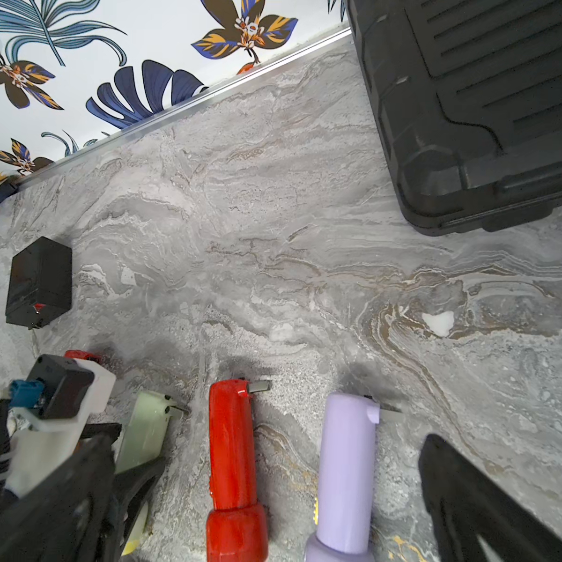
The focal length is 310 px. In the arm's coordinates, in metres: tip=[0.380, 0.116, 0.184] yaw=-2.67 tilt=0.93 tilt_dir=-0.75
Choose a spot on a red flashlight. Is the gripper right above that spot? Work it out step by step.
Red flashlight: at (234, 438)
Going straight down, the gripper lands at: (358, 433)
Error right in the image ~ -0.101 m
Error up in the image ~ -0.006 m
Image right, in the arm's axes = (cos(yaw), sin(yaw)) = (cos(-2.67), sin(-2.67)) = (-0.891, -0.454)
Image up, in the arm's axes = (-sin(yaw), cos(yaw)) = (0.454, -0.891)
Move = error right * image right + error up * image up = -0.101 * (-0.891, -0.454) + (-0.006) * (0.454, -0.891) = (0.087, 0.051) m
Goal = tip + move = (0.380, 0.116) + (0.087, 0.051) = (0.467, 0.167) m
Distance to move = sqrt(0.087**2 + 0.051**2) = 0.101 m
Lined up (within 0.02 m)? 0.101 >= 0.02, so no
